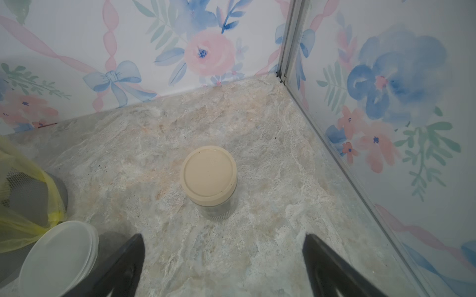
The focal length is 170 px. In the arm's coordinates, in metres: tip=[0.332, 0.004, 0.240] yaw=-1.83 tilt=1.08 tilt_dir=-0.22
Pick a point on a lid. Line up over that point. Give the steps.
Lid: pixel (209, 166)
Going straight down, the gripper lands at: (237, 264)
Error right in the picture ≈ -0.035 m
Error up in the picture ≈ 0.105 m
Picture right, in the arm's axes = (cos(yaw), sin(yaw)) = (cos(-1.83), sin(-1.83)) = (-0.256, -0.967)
Picture up, in the arm's axes = (-sin(yaw), cos(yaw)) = (0.967, -0.256)
Move = error right × picture right + error up × picture up = -0.035 × (-0.256, -0.967) + 0.105 × (0.967, -0.256) = (0.110, 0.007) m
Goal = tip + move = (0.332, 0.004) + (0.110, 0.007) = (0.442, 0.011) m
Length of the move = √(0.110² + 0.007²) = 0.110 m
Already lined up (within 0.02 m)? 0.110 ≥ 0.02, so no
